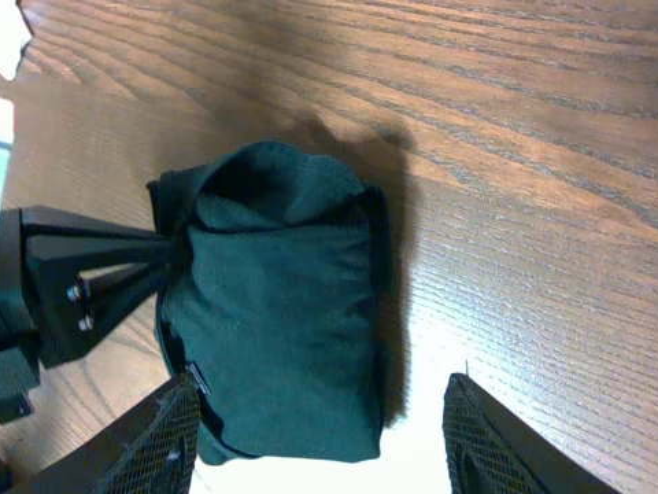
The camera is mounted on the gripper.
Question: What gripper opening do I need for the dark cloth?
A) 12 centimetres
B) 3 centimetres
C) 6 centimetres
D) 25 centimetres
Answer: A)

Question: Tell me the distance between the camera and the dark cloth.
A) 16 centimetres
B) 22 centimetres
Answer: B)

